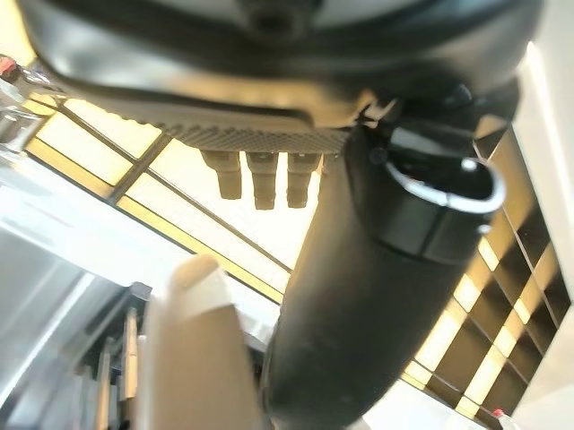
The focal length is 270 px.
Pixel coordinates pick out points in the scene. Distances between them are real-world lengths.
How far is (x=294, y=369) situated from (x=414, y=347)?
3.6 cm

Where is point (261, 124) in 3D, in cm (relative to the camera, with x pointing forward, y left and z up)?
(6.3, 0.8, 2.4)

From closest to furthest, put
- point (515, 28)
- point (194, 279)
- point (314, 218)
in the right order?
point (515, 28) < point (314, 218) < point (194, 279)

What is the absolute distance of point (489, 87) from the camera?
0.051m

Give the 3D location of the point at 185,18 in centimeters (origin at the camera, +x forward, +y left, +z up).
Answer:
(4.1, 1.7, 3.2)

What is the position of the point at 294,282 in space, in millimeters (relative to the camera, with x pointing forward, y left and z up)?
(78, 1, -16)

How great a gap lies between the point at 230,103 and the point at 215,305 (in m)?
0.068

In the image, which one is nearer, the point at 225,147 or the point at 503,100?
the point at 503,100

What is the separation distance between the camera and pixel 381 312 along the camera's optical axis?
6.2 centimetres

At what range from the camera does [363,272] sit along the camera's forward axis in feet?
0.192

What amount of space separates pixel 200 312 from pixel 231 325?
0.039 ft

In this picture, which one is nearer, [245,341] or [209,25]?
[209,25]

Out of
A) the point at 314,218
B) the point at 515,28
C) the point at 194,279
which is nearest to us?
the point at 515,28

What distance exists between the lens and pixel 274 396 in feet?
0.312

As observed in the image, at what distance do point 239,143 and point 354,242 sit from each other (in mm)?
44

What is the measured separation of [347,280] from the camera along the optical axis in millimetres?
62

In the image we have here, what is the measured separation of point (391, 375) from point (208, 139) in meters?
0.082

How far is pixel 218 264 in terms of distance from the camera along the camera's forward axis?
0.351 feet

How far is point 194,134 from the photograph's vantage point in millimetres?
72

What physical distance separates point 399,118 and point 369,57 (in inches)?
0.53

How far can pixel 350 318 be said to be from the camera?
0.213ft

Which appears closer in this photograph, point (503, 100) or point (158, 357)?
point (503, 100)

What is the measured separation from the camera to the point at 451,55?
0.044 m
